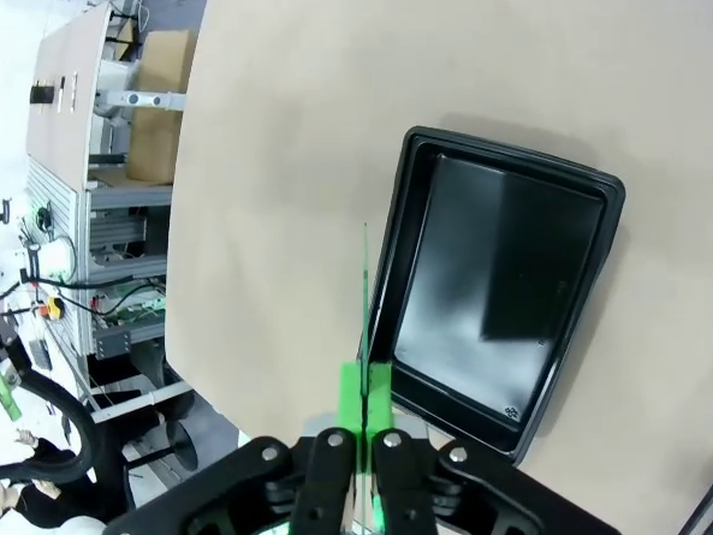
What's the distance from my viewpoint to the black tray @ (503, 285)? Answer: It's 10.5 in away.
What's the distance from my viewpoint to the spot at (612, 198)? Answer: It's 7.6 in away.
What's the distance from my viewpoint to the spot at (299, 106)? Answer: It's 13.9 in away.
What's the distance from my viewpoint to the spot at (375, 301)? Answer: It's 11.7 in away.
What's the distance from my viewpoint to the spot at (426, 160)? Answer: It's 10.8 in away.
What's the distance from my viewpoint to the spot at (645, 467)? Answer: It's 8.6 in away.
